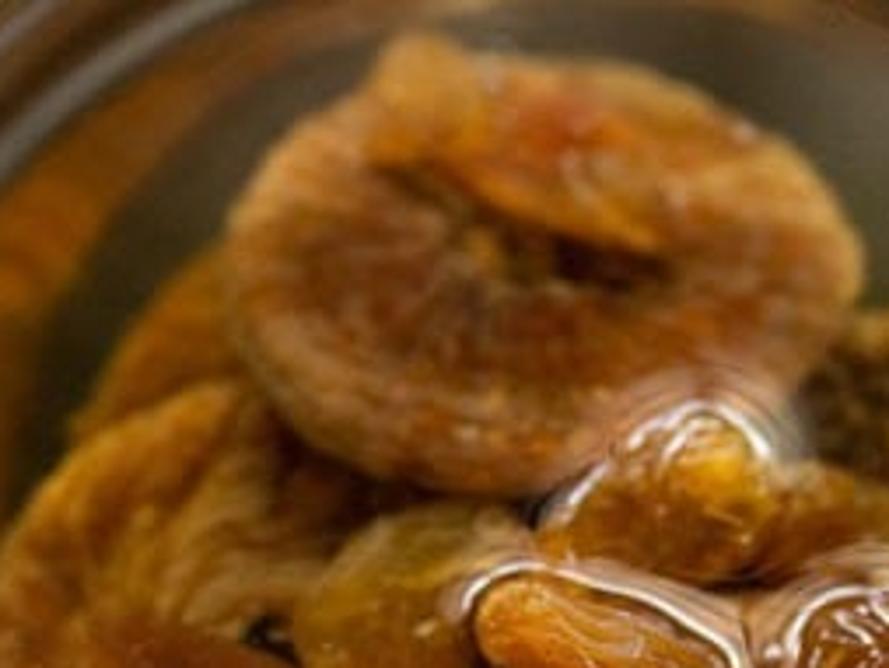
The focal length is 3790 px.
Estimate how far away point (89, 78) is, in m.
0.264
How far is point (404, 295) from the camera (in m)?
0.250
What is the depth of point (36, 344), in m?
0.262
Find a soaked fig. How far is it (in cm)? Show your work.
Position in the image: (523, 260)
Edge pixels: (229, 295), (852, 232)
Apparent size = sqrt((852 - 229)^2 + (295 - 232)^2) = 626 px
Real size ≈ 4.2 cm
Distance = focal length * real size / apparent size = 3790 * 4.2 / 626 = 25.4 cm
